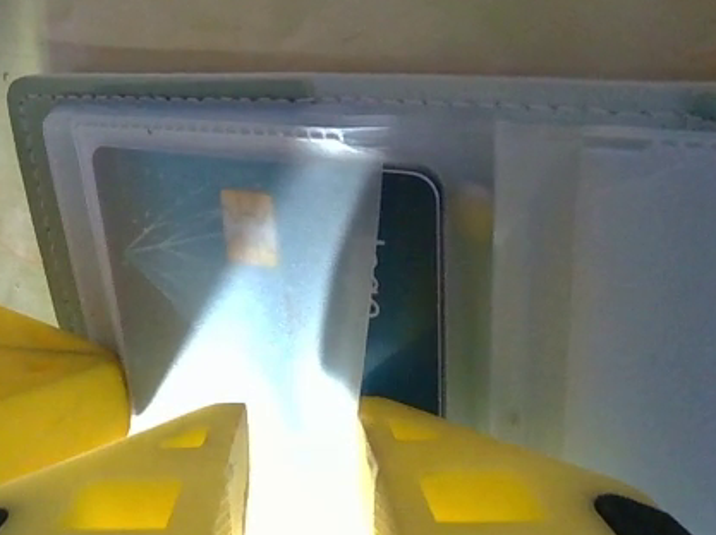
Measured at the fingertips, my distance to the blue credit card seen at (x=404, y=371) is 0.017 metres.
